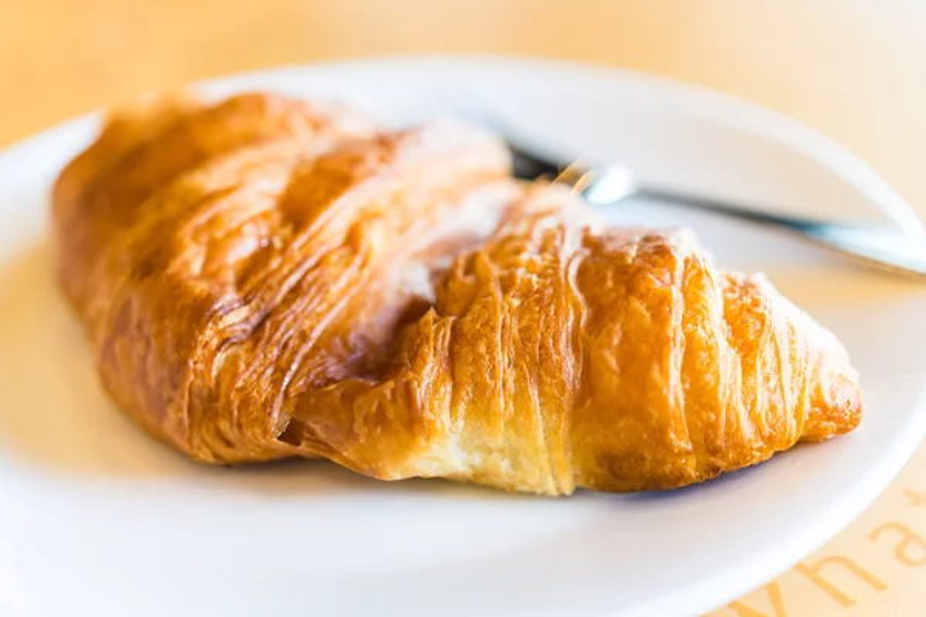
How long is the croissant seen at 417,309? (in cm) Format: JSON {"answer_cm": 14.5}
